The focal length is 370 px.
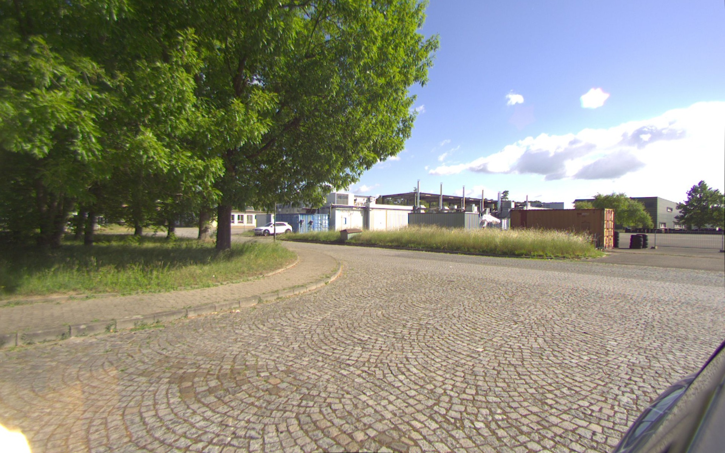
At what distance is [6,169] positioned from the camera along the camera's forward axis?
40.3 ft

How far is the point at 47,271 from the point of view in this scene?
7.68 metres

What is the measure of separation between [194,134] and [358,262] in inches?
379

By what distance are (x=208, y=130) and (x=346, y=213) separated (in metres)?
45.5

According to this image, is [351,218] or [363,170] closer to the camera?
[363,170]

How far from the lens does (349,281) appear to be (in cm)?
1003

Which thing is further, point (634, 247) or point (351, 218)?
point (351, 218)

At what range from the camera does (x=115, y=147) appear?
6103mm

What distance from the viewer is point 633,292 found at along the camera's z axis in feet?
27.8

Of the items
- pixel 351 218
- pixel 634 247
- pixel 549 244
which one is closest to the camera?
pixel 549 244

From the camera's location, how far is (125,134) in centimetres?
571

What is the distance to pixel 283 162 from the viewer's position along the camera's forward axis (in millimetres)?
11356

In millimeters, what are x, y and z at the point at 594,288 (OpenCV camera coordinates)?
(5701, 1528, 9037)

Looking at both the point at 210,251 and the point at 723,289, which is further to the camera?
the point at 210,251

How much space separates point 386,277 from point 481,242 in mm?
12944

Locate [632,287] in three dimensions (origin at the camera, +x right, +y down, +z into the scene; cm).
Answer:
(669, 152, 912)

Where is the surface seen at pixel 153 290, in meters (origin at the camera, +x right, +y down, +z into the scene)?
(-3.93, 1.26, 7.23)

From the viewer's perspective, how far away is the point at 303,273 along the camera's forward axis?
10542mm

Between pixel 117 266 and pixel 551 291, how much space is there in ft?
32.3

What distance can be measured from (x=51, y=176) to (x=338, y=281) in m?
6.39

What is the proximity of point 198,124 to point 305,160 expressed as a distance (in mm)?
3930

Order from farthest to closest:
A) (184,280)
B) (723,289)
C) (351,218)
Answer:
(351,218)
(723,289)
(184,280)

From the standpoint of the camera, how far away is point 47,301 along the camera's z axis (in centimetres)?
606
